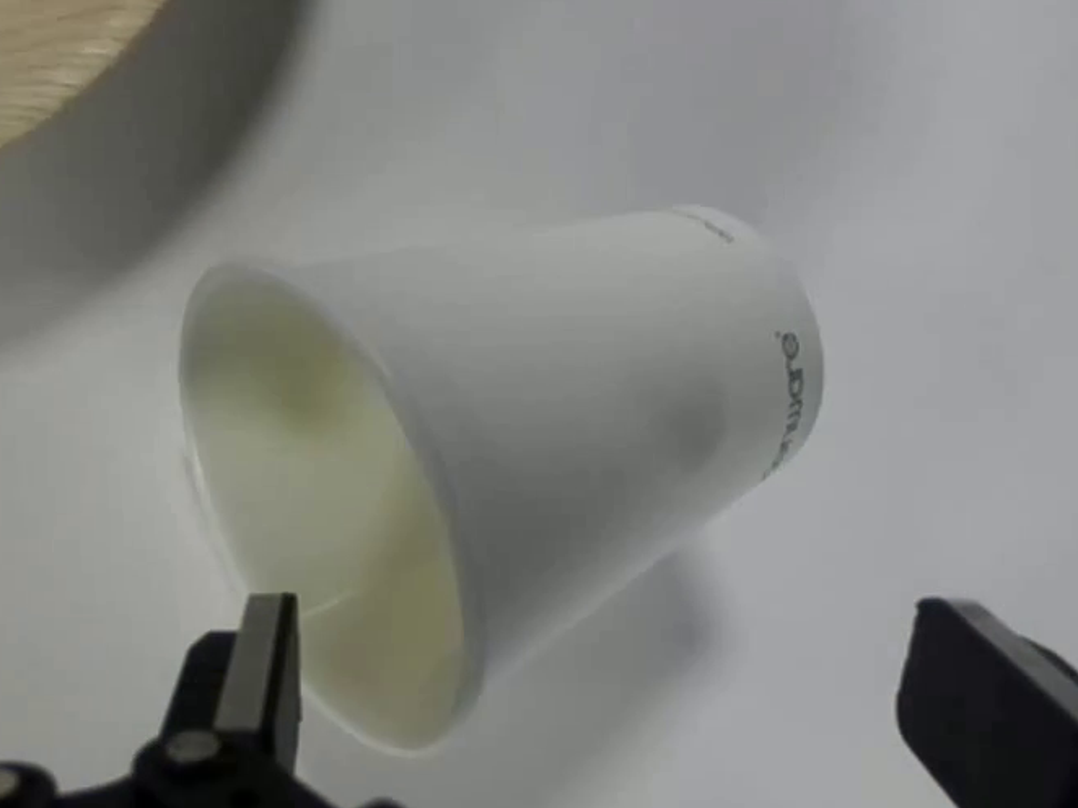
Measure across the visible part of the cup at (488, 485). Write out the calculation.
Actual size ≈ 10.2 cm
Opposite edges: (211, 520), (798, 447)
Size in the image = √((798 - 211)² + (520 - 447)²) = 592 px
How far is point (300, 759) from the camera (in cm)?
20.4
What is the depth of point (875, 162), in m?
0.26
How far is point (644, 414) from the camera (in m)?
0.16
